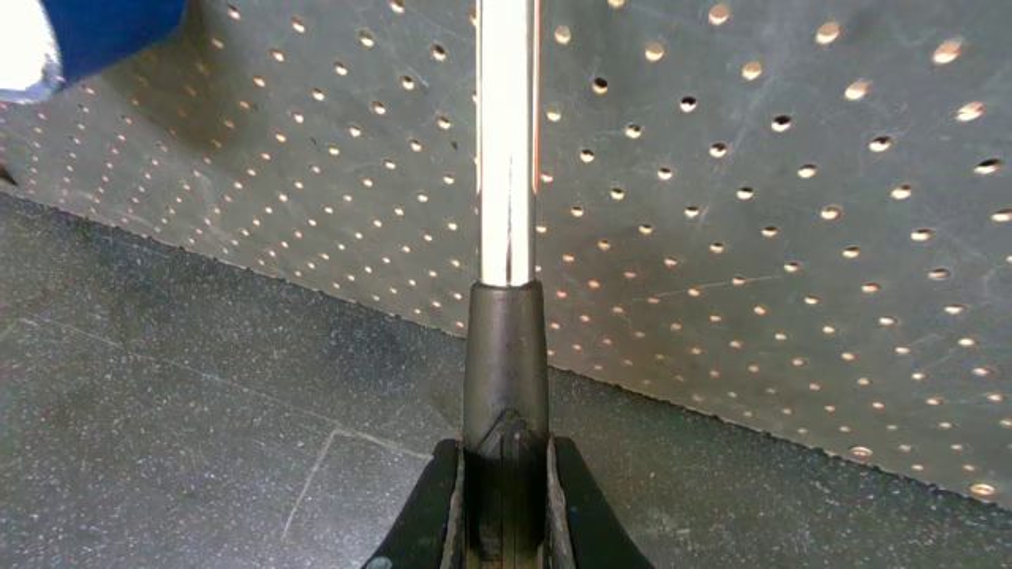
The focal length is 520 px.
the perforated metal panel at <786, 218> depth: 16.6 cm
